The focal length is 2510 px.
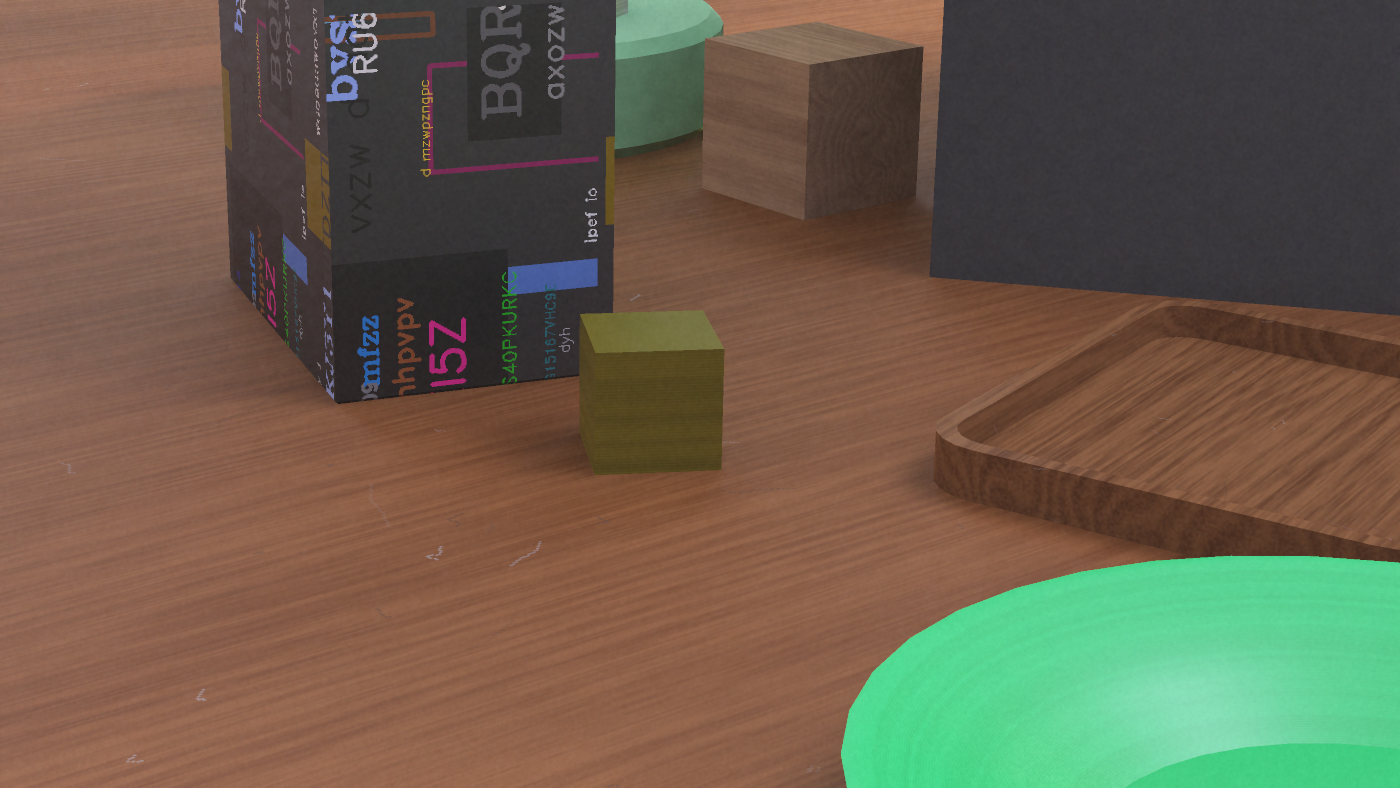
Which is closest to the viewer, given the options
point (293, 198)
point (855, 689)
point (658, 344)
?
point (855, 689)

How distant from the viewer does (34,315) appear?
59.6 centimetres

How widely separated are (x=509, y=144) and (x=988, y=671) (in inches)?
7.88

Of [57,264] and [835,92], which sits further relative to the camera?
[835,92]

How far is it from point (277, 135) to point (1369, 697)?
281 mm

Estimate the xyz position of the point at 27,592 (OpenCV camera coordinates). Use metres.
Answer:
(-0.119, 0.035, 0.444)

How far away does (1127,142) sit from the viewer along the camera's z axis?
0.619m

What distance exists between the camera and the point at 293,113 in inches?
21.48

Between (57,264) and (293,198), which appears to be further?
(57,264)

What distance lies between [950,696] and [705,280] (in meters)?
0.273

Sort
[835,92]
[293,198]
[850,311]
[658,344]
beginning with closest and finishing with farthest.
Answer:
[658,344] → [293,198] → [850,311] → [835,92]

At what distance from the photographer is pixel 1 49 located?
0.884m

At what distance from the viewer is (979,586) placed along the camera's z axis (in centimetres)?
45.5

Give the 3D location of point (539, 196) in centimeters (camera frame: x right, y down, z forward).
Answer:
(-3.5, -4.3, 54.3)

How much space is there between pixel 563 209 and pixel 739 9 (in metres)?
0.454

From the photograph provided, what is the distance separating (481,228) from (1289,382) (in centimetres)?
18.2

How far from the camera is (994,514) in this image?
1.603 feet

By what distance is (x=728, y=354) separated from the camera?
579mm

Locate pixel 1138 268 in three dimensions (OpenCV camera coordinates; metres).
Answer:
(0.110, -0.031, 0.629)

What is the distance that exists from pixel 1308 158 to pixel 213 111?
359 millimetres

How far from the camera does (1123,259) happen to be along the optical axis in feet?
2.062

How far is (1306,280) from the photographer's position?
620mm
